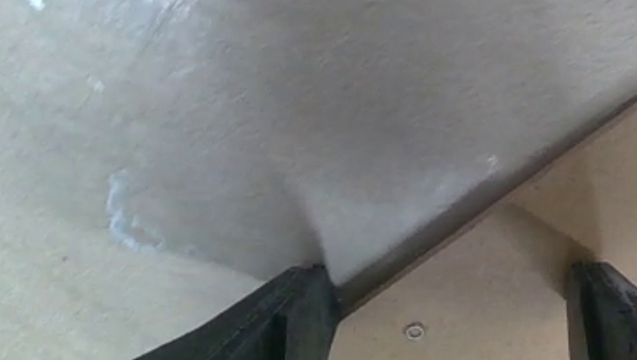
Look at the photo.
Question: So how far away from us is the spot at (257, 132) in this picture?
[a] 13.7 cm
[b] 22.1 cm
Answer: a

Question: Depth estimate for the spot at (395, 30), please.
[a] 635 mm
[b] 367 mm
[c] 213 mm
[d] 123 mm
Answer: d

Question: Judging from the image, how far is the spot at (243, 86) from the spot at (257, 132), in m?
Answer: 0.009 m.

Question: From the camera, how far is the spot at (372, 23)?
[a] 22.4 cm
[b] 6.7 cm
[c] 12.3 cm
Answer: c

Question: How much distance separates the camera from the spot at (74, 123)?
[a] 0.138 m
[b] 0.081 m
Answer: a

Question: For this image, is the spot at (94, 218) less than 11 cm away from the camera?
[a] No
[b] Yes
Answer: a

